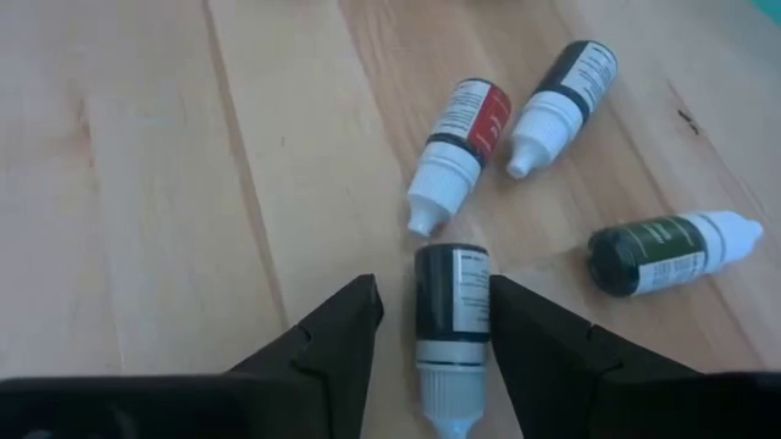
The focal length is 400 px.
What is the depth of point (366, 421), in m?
0.10
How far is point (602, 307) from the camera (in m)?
0.11
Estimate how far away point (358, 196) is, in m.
0.12
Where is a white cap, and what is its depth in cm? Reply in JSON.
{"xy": [448, 166], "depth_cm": 10.3}
